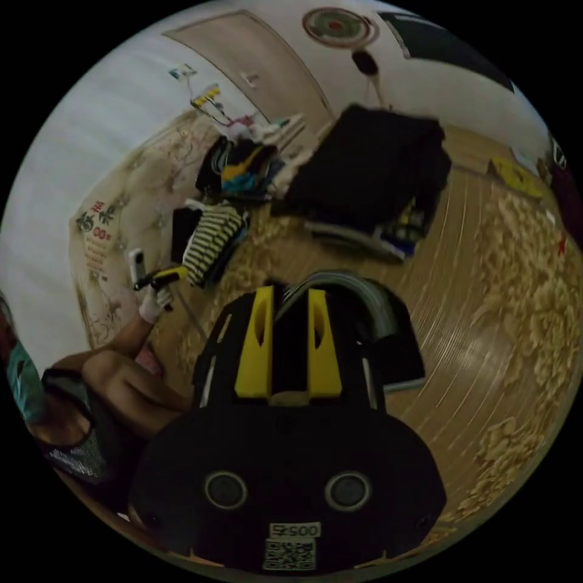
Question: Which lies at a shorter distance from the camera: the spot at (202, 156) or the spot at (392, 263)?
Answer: the spot at (392, 263)

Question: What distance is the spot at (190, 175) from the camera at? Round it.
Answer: 31 inches

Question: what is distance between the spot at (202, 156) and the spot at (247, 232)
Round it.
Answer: 28 inches

